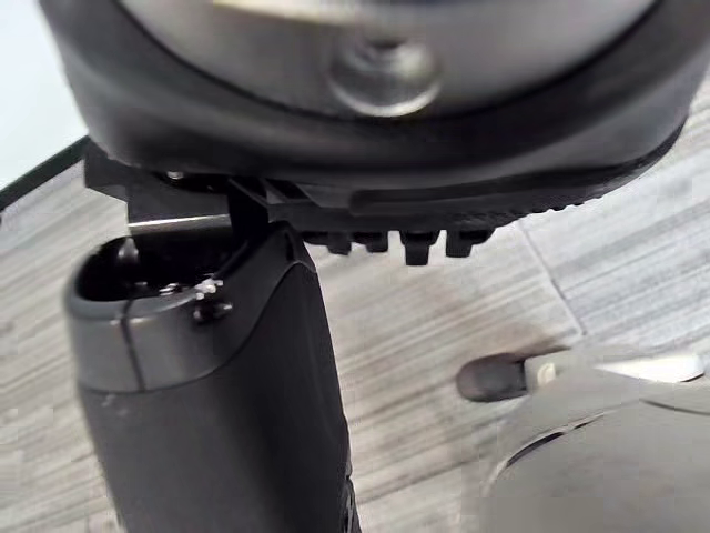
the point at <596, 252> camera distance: 49.7 cm
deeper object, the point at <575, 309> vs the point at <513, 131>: the point at <575, 309>
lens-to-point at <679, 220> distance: 47.7 cm
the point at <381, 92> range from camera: 4.4 cm
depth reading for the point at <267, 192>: 6.2 cm
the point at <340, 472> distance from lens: 7.2 cm
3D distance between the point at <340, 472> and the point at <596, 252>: 55.7 cm
